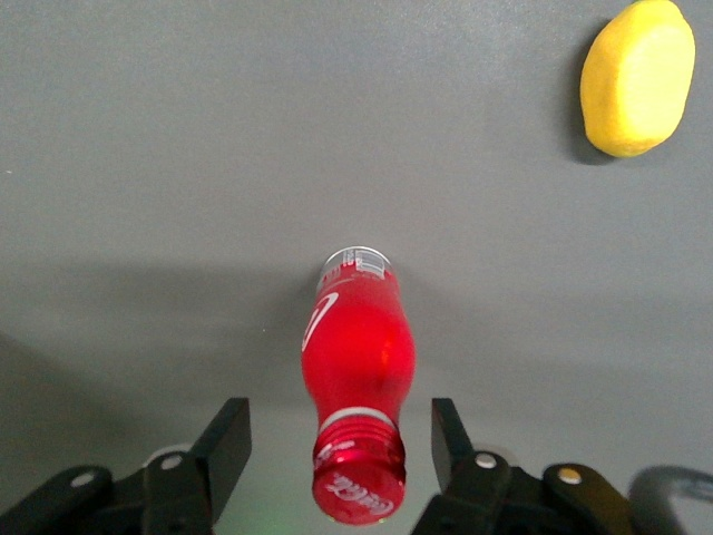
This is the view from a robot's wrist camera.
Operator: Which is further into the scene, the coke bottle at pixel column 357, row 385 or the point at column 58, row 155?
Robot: point at column 58, row 155
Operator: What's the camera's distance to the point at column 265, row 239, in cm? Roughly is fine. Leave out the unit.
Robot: 29
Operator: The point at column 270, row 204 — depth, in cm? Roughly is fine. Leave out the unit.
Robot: 28
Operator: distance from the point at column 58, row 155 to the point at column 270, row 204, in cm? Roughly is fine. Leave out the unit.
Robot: 13
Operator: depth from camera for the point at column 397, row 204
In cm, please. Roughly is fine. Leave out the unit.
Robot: 28
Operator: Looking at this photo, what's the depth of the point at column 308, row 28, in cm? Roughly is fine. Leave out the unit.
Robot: 25
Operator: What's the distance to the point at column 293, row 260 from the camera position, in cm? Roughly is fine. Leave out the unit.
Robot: 29
